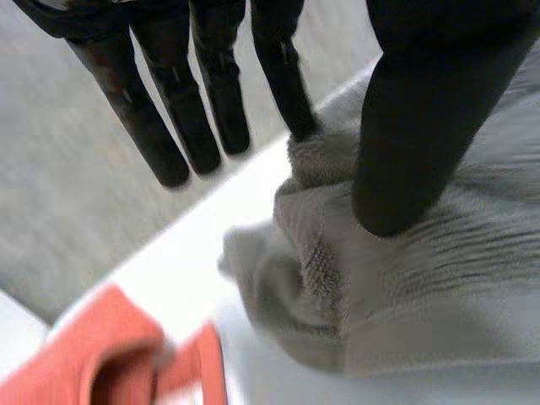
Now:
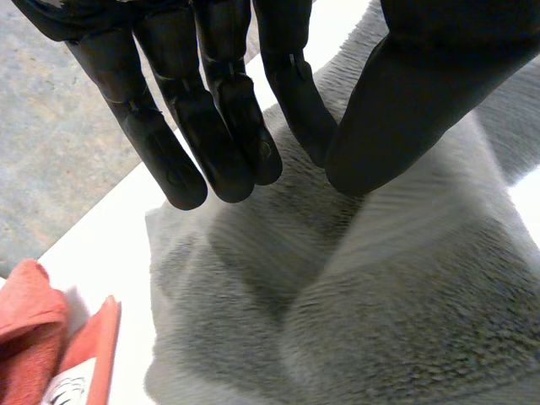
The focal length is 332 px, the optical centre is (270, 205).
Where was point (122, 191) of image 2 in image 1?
[175, 231]
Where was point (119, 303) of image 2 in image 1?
[213, 326]
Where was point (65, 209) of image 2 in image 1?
[113, 248]
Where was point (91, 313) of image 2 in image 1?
[174, 340]
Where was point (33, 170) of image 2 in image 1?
[90, 206]
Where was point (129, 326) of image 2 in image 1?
[233, 347]
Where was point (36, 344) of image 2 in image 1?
[135, 363]
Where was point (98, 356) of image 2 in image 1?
[205, 377]
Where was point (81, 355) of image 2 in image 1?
[181, 378]
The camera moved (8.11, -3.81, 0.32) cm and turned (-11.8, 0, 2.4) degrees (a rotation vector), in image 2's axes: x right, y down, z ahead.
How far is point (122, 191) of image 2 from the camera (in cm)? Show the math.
Same point in image 1: (175, 231)
Lens distortion: small
Without the rotation = (175, 231) rotated by (11.8, 0, -2.4) degrees = (174, 166)
Parallax in x = 174 - 122 = 52 px
Pixels from centre = 174 - 270 = -96 px
Depth = (focal length * move right - pixels from centre * move ahead) / parallax = (332 * 8.11 - (-96) * 0.32) / 52 = (2692.52 - (-30.72)) / 52 = 2723.24 / 52 = 52.4 cm
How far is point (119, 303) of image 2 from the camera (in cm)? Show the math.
Same point in image 1: (213, 326)
Lens distortion: small
Without the rotation = (213, 326) rotated by (11.8, 0, -2.4) degrees = (219, 255)
Parallax in x = 219 - 119 = 100 px
Pixels from centre = 219 - 270 = -51 px
Depth = (focal length * move right - pixels from centre * move ahead) / parallax = (332 * 8.11 - (-51) * 0.32) / 100 = (2692.52 - (-16.32)) / 100 = 2708.84 / 100 = 27.1 cm
